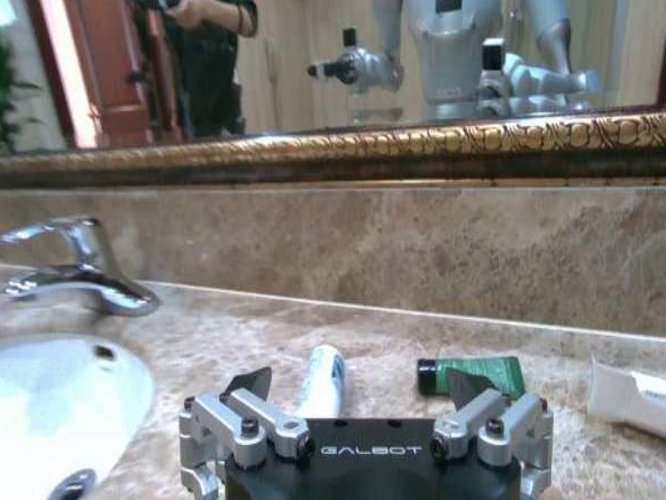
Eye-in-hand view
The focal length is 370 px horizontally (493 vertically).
Q1. Range to the white tube at (x=324, y=378)? A rough figure will do. Tell me briefly.
A1. Roughly 33 cm from the viewpoint.

Q2. Which has more distance from the camera: the wrapper at (x=642, y=401) or point (x=115, y=374)? Tell me briefly.
A2. Point (x=115, y=374) sits farther back.

Q3. Is it point (x=656, y=183) or point (x=198, y=350) that's closer to the camera? Tell me briefly.
A3. Point (x=656, y=183).

Q4. What distance separates point (x=635, y=155) from the camera? A rough figure will do. Tell me briefly.
A4. About 34 cm.

Q5. Tell me the distance from the viewpoint to point (x=364, y=194). A rough figure will do. Tell me briefly.
A5. Around 46 cm.

Q6. Tell me which of point (x=653, y=338) and point (x=72, y=194) is more distant from the lens. Tell me briefly.
A6. Point (x=72, y=194) lies farther out.

Q7. Distance from the wrapper at (x=642, y=401) to the white tube at (x=324, y=378)? A rough figure will do. Tell me briefly.
A7. That's roughly 25 cm.

